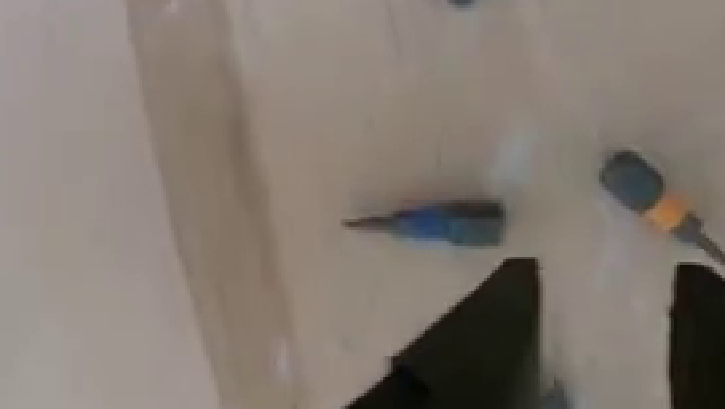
What's the camera depth reading for the spot at pixel (175, 375), in mm?
=> Looks like 147 mm.
What's the camera depth reading for the spot at pixel (568, 175), in mm?
=> Looks like 128 mm.
What's the camera depth reading for the spot at pixel (191, 73), in mm?
=> Looks like 133 mm.
